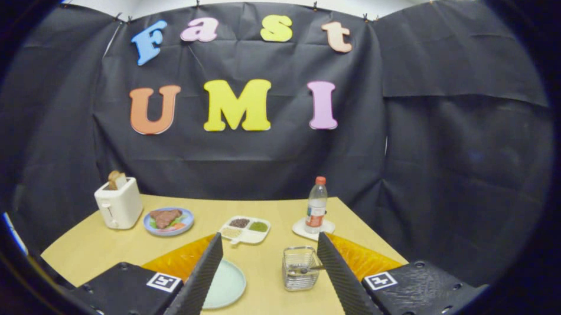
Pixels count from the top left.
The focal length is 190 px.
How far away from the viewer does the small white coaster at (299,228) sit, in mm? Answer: 623 millimetres.
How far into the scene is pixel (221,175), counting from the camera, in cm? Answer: 99 centimetres.
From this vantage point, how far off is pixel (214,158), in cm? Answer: 97 centimetres.
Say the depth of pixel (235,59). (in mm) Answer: 900 millimetres.
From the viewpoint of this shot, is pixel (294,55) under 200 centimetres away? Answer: Yes.
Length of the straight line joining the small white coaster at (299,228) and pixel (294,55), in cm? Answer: 103 centimetres.
